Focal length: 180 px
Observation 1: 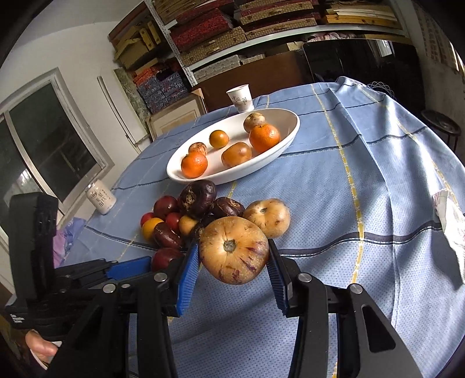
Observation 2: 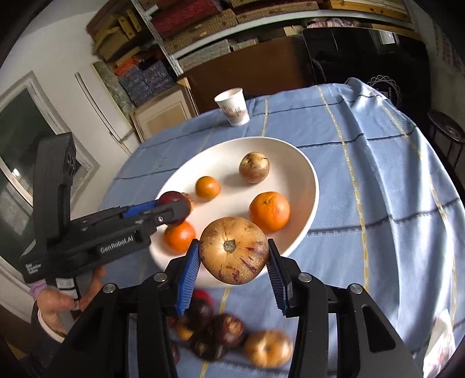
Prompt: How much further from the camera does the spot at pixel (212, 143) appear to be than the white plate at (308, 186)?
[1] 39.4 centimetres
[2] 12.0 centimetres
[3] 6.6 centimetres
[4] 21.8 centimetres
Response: 4

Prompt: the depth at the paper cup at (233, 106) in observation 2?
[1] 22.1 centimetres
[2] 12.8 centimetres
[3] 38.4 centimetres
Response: 3

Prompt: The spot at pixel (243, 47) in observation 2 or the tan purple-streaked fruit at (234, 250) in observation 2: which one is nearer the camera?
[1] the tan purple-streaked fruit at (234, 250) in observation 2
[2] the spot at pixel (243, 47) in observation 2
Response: 1

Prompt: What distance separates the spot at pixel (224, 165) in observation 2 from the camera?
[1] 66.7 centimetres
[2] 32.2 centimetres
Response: 2

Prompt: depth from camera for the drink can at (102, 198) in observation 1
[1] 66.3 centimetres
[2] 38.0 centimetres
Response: 2

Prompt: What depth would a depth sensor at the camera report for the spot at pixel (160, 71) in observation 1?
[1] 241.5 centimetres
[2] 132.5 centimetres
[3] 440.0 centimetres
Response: 2

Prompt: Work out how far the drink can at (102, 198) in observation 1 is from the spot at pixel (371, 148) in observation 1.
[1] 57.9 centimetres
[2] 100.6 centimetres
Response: 1

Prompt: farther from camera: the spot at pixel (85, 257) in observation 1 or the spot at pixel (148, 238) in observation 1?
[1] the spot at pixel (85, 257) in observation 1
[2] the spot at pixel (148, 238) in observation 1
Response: 1

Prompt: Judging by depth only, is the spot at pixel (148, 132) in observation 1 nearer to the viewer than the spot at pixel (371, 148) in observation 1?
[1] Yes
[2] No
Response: 2

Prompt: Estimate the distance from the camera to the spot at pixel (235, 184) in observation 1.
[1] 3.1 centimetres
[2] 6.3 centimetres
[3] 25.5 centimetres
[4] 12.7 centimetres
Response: 3

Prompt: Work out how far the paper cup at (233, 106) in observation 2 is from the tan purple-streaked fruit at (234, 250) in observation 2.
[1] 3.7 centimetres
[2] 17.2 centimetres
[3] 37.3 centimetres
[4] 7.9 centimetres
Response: 3

